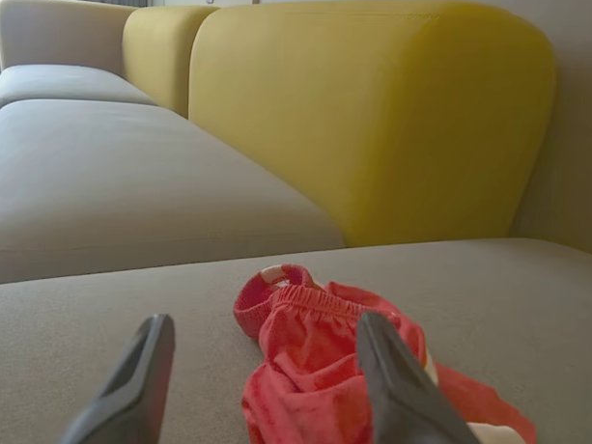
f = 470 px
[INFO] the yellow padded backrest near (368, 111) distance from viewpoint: 81.2 centimetres
